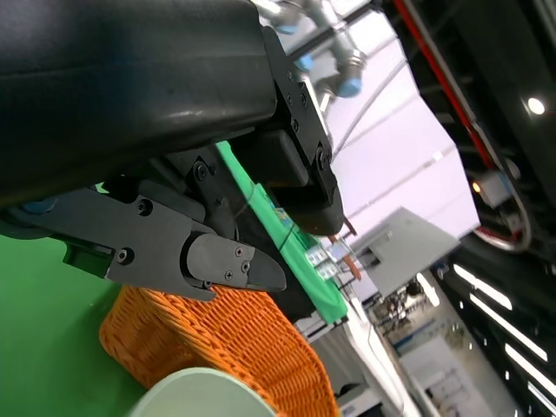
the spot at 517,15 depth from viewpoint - 9.5ft
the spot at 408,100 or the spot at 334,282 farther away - The spot at 408,100
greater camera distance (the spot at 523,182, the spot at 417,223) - The spot at 523,182
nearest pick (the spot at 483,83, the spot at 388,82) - The spot at 388,82
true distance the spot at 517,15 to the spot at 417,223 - 8.5ft
